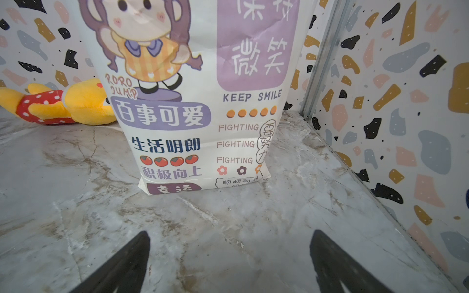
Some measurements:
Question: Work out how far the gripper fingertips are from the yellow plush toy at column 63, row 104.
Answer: about 38.8 cm

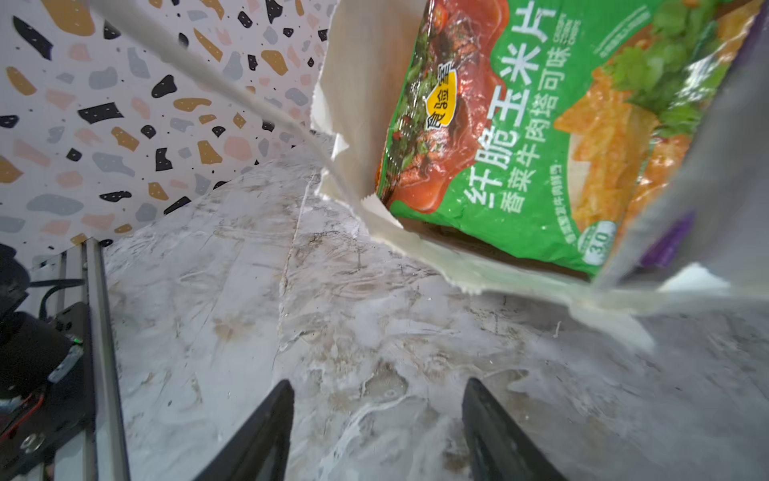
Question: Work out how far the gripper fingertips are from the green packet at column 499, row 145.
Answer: about 11.7 cm

